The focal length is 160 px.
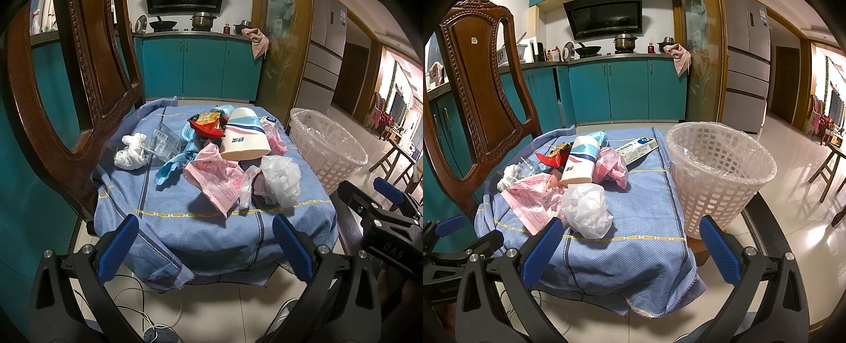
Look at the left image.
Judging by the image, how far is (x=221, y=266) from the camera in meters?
0.221

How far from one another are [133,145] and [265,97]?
1613 millimetres

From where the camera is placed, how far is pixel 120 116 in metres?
0.278

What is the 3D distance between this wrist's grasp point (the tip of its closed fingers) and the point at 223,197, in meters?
0.070

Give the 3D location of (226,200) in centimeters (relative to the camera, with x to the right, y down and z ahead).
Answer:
(2.7, 3.8, 20.0)

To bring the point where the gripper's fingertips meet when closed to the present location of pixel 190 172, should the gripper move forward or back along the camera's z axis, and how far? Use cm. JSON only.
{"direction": "forward", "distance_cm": 3.6}

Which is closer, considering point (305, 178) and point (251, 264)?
point (251, 264)

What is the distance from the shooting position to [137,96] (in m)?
0.381

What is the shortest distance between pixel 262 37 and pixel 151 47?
1.145 m

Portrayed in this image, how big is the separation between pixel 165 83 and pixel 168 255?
5.713 ft

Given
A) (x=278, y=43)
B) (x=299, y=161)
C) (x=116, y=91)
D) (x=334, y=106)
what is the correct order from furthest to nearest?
(x=334, y=106), (x=278, y=43), (x=299, y=161), (x=116, y=91)

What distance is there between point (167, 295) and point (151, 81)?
70.89 inches

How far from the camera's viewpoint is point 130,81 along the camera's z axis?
378mm

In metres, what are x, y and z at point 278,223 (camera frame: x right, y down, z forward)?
(0.050, 0.036, 0.098)

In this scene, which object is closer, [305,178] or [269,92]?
[305,178]

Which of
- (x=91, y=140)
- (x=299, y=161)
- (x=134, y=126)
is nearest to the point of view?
(x=91, y=140)

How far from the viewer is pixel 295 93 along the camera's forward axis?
1.000 m

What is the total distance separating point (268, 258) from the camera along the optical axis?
8.66 inches

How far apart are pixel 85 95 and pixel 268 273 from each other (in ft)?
1.556

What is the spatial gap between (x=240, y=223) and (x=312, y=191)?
14.8cm

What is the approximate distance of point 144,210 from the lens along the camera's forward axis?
0.204 meters

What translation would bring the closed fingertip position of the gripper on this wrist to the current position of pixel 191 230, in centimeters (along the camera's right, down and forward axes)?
(-1.7, 4.2, 6.6)

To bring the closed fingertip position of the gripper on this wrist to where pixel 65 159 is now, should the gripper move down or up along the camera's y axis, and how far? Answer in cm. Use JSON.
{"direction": "up", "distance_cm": 4.7}

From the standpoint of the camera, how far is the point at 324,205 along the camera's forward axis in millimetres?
218

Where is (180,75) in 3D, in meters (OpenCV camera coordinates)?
(-0.261, -0.988, 1.483)

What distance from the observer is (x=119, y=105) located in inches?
10.83

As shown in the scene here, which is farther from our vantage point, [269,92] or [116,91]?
[269,92]
